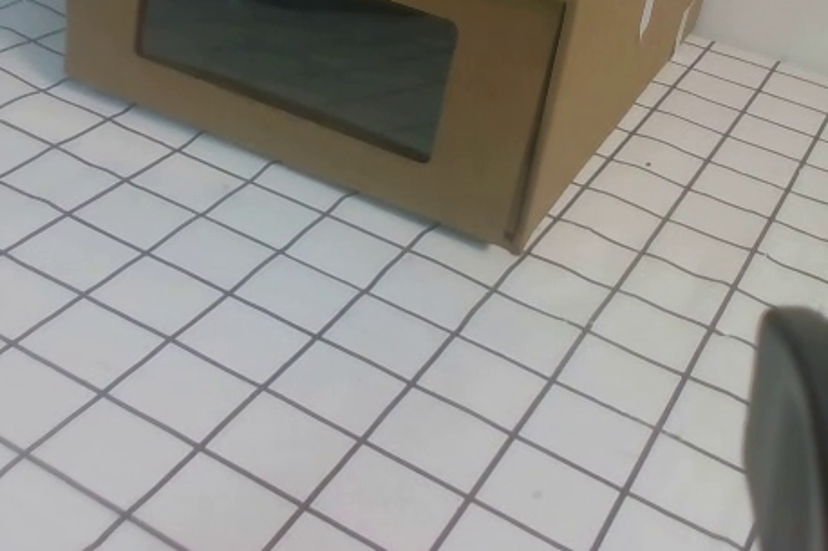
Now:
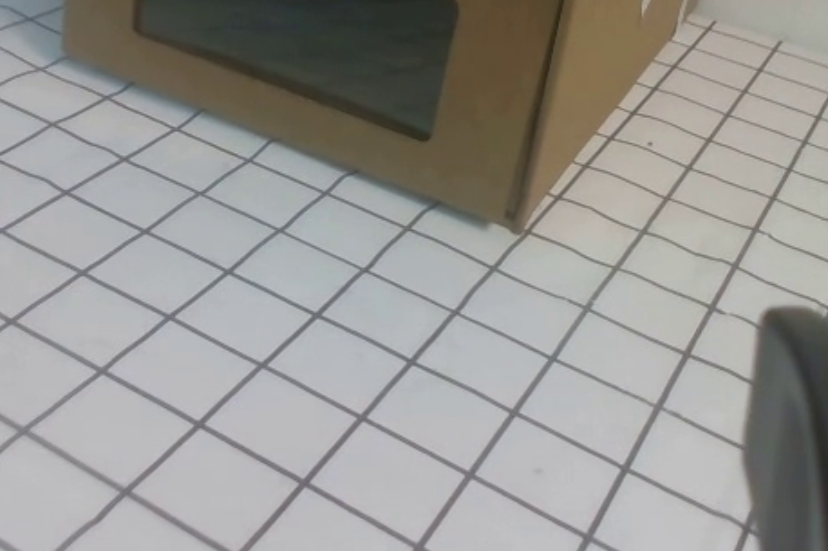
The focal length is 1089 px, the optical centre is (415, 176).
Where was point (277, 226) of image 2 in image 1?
[277, 247]
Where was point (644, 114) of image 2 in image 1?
[643, 135]
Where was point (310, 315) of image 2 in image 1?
[310, 336]
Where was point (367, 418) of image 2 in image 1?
[367, 440]
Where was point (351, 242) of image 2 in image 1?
[351, 264]
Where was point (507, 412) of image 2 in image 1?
[506, 435]
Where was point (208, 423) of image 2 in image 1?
[209, 446]
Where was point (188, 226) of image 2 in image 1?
[189, 247]
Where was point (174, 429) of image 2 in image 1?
[174, 451]
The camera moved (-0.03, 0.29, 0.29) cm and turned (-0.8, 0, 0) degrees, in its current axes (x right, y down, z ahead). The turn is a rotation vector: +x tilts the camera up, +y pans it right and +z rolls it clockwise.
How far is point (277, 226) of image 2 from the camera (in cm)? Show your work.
Match in image 1: (277, 247)
Lens distortion: small
With the camera's turn undone = (277, 247) rotated by (0.8, 0, 0) degrees = (277, 232)
Shift in y = 232 - 226 = 6 px, too small to triangulate
Estimated depth ≈ 52.4 cm
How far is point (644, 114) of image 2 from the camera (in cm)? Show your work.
Match in image 1: (643, 135)
Lens distortion: small
With the camera's turn undone = (643, 135) rotated by (0.8, 0, 0) degrees = (643, 120)
Shift in y = 120 - 114 = 6 px, too small to triangulate
Estimated depth ≈ 66.8 cm
